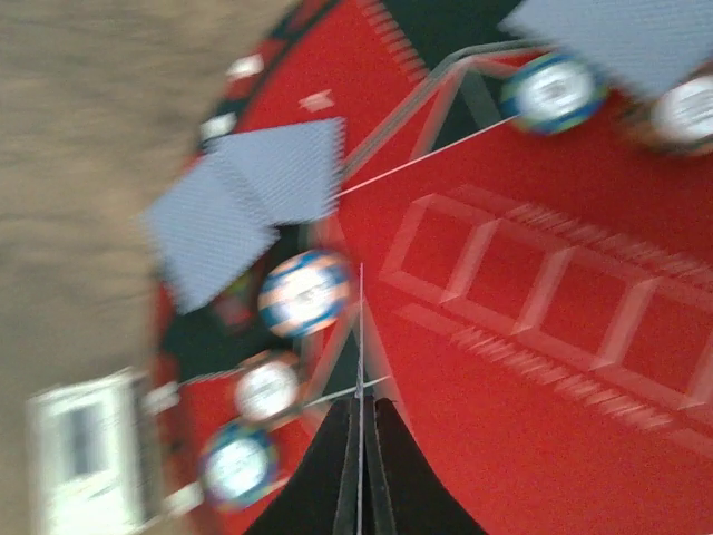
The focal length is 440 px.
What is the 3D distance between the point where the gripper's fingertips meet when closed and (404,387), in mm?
132

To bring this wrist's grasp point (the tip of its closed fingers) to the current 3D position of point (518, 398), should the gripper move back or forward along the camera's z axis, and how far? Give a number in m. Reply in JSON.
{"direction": "forward", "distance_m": 0.110}

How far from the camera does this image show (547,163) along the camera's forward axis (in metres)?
0.215

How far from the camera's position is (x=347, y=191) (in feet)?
0.805

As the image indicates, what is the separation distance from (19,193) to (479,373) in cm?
35.7

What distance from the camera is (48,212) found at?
0.319 m

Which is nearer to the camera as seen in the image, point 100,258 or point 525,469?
point 525,469

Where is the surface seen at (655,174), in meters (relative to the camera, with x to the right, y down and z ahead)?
(0.140, -0.043, 0.200)

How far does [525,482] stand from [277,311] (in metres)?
0.145

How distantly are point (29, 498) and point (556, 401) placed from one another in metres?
0.339

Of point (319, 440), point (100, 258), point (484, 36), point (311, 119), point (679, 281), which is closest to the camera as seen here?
point (319, 440)

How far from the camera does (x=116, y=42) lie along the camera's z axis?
1.051 feet

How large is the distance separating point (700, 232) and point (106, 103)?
14.69 inches

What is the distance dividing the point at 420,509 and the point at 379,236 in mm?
190

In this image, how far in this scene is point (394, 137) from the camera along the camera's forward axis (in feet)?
0.792

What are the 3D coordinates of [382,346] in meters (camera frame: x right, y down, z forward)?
(0.015, 0.041, 0.228)

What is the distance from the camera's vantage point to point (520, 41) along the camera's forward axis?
8.93 inches

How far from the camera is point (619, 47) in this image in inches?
7.90

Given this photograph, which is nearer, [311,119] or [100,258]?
[311,119]

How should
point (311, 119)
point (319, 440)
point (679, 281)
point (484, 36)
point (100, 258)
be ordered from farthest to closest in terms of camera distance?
1. point (100, 258)
2. point (311, 119)
3. point (484, 36)
4. point (679, 281)
5. point (319, 440)

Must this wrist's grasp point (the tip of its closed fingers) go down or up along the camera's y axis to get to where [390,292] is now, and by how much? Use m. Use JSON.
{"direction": "up", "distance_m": 0.021}

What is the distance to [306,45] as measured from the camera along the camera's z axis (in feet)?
0.876

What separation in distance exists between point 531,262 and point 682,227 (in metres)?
0.066

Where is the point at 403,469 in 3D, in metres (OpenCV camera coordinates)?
(0.007, 0.029, 0.062)

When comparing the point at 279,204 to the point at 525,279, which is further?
the point at 279,204

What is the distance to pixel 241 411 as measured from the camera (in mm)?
247

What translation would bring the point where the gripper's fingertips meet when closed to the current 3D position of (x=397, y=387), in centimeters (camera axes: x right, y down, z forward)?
(2.0, 2.7, 12.8)
